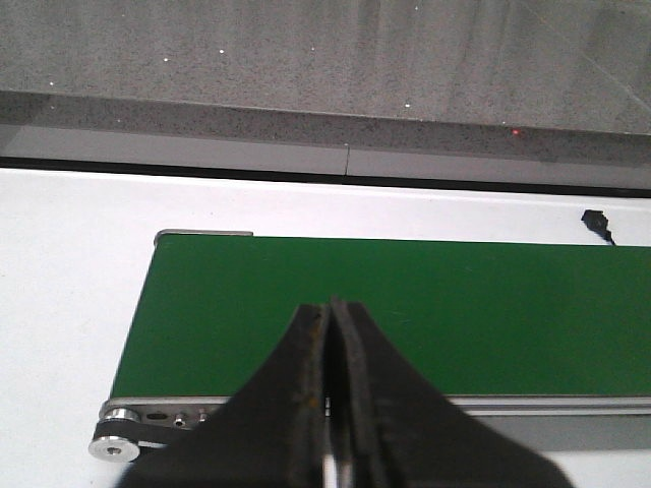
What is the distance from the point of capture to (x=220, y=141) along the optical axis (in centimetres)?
57.1

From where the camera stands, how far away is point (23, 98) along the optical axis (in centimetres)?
52.7

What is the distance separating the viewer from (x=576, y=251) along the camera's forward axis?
441 mm

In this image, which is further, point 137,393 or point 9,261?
point 9,261

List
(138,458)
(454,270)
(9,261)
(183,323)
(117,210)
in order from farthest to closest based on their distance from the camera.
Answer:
(117,210), (9,261), (454,270), (183,323), (138,458)

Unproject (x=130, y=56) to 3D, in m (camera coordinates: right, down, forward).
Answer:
(-0.238, -0.201, 0.612)

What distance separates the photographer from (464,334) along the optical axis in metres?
0.36

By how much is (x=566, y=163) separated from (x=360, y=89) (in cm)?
26.5

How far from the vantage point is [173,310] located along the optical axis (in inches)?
13.88

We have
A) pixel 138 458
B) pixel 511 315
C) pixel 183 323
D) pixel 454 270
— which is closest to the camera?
pixel 138 458

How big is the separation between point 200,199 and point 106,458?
0.32m

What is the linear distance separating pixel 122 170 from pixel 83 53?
153 millimetres

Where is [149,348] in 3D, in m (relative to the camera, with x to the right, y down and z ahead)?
(-0.116, 0.083, 0.327)

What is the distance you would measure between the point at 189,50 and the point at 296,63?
138mm

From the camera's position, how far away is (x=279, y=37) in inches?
28.32

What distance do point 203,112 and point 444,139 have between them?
0.887ft

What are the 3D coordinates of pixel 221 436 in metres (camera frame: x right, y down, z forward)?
(-0.013, 0.028, 0.064)

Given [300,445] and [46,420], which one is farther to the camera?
[46,420]

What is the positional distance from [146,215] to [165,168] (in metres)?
0.08

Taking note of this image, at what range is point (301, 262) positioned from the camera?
0.40 m

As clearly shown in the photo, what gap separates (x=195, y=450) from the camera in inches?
2.39

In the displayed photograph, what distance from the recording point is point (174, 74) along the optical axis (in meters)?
0.58

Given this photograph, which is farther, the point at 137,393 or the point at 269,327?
the point at 269,327
